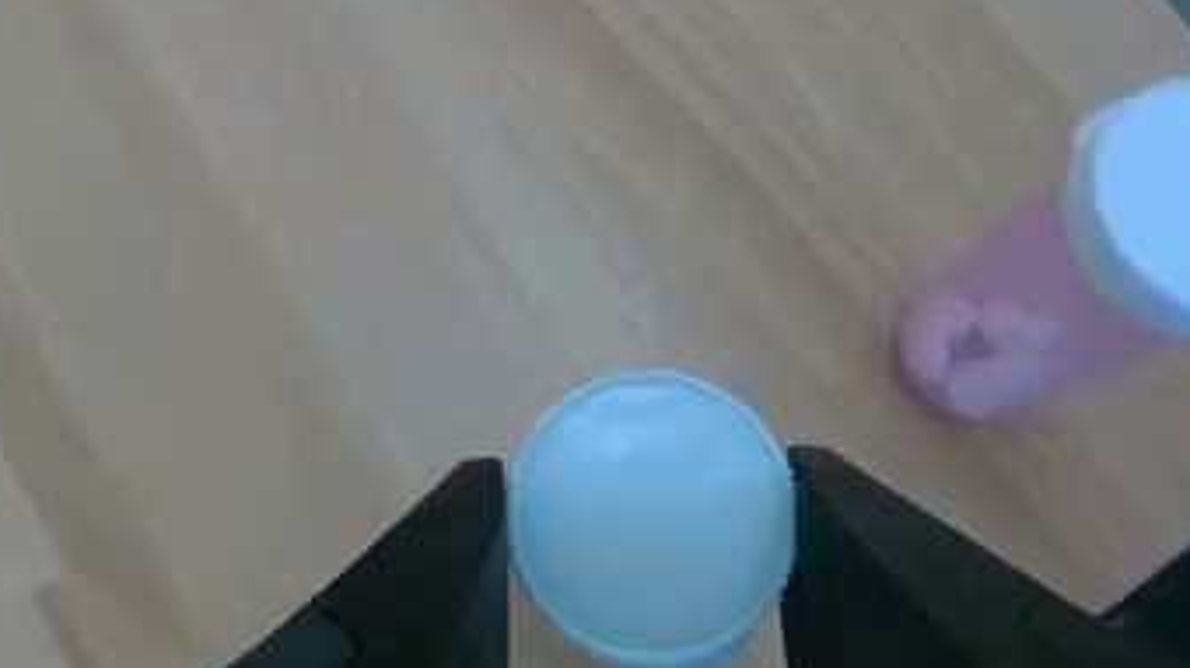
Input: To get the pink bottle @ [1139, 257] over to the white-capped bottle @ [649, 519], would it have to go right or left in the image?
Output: left
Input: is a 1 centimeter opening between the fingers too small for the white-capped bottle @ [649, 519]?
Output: yes
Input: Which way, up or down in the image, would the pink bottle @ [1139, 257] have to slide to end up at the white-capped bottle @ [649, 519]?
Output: down
